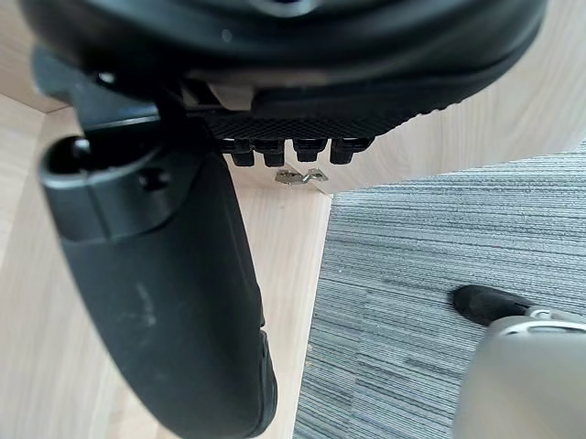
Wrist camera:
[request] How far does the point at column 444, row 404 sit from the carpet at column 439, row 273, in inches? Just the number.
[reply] 9.3
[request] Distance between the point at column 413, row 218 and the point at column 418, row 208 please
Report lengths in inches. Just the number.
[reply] 1.0
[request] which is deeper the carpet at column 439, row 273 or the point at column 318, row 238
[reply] point at column 318, row 238
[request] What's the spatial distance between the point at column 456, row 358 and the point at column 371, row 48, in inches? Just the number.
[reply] 24.0
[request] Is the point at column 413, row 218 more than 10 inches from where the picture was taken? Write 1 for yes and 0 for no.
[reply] 1
